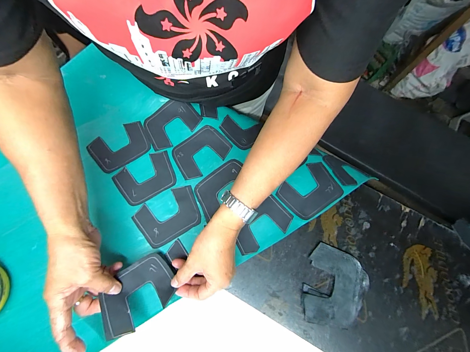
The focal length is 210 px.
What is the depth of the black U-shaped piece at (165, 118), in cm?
40.6
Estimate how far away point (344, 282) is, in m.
0.322
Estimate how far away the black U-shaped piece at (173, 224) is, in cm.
35.9
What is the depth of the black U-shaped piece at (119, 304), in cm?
30.1
